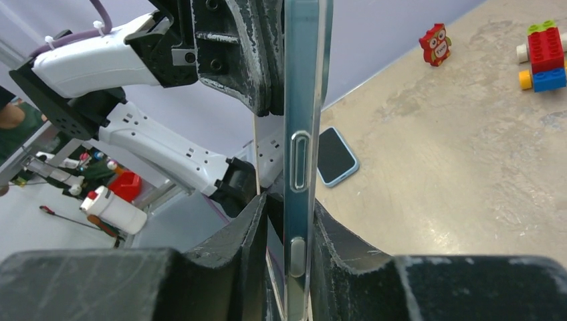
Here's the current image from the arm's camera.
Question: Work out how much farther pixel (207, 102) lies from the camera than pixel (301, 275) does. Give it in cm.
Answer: 62.3

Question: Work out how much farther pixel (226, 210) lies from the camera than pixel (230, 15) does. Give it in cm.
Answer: 37.3

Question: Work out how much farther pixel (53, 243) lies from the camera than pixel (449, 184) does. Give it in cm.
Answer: 196.6

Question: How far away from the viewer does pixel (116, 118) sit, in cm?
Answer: 42.9

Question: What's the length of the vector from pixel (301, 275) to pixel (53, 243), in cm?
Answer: 305.9

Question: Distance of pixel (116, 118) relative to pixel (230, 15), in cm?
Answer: 36.6

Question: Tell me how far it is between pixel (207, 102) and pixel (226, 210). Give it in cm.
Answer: 33.8

